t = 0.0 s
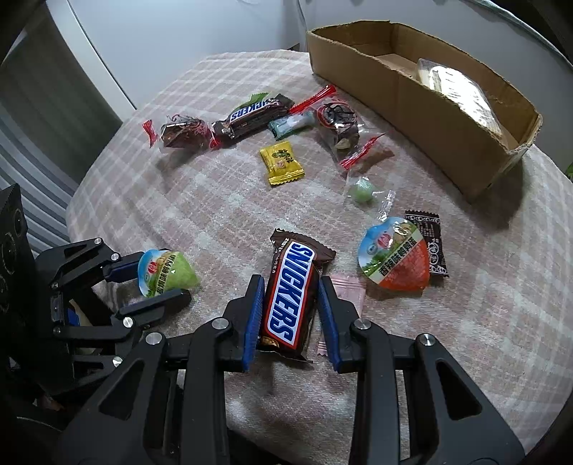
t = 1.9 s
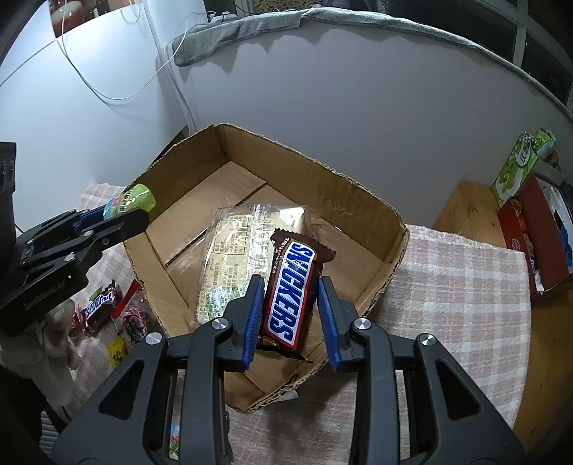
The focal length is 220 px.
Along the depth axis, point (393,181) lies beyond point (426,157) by 11.6 cm.
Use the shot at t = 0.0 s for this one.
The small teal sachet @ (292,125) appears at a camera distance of 19.3 cm.
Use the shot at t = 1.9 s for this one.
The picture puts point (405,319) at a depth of 15.9 cm.
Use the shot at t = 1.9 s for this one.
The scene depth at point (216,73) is 50.5 cm.
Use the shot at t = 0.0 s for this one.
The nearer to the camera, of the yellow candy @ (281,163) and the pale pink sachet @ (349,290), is the pale pink sachet.
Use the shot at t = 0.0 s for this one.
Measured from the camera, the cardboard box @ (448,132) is 11.8 cm away.
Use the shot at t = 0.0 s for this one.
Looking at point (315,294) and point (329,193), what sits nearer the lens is point (315,294).
